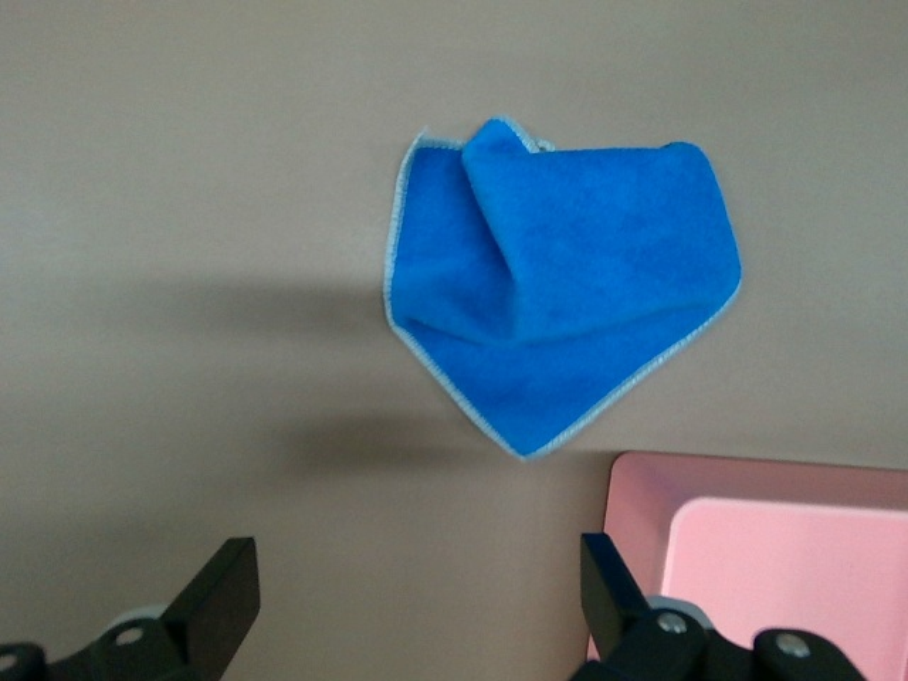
1. Does aligning the hand with the cloth near (x=559, y=305) involve moving right? (yes/no)
yes
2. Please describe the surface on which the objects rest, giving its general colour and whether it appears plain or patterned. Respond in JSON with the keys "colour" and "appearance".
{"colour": "greyish beige", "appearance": "plain"}
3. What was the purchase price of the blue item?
The photograph cannot show its price.
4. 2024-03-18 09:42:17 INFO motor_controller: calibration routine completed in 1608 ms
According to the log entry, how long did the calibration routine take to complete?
The calibration routine took 1608 ms to complete.
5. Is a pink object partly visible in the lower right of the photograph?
Yes, a pink object is partly visible in the lower right.
6. The cloth near (x=559, y=305) - up or down from the tool axis in the wrist image?
up
7. How far is it, along the gripper's heading, from the fingertips to the cloth near (x=559, y=305)?
roughly 13.5 centimetres
